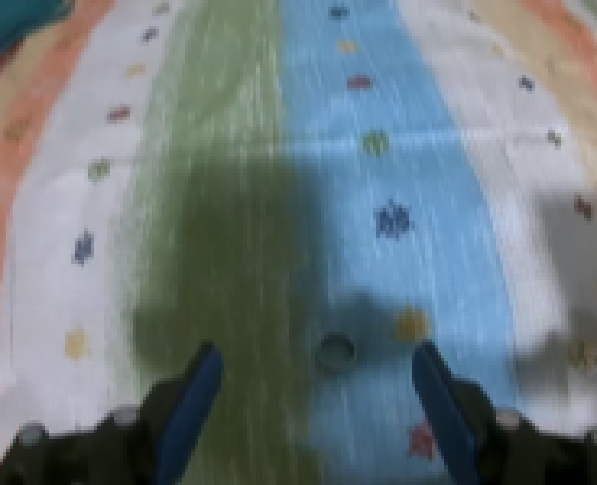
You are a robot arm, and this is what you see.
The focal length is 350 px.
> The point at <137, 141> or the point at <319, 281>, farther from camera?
point at <137, 141>
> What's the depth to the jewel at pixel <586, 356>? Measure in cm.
14.7
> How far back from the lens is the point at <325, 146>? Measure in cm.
21.6
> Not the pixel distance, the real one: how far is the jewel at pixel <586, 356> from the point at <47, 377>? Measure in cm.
32.0
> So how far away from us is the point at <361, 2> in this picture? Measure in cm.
29.2
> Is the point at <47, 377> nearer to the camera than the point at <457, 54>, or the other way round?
point at <47, 377>
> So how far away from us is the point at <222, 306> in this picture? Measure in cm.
17.5
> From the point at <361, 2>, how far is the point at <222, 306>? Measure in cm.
31.6
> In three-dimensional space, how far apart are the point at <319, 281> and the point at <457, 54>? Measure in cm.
23.4
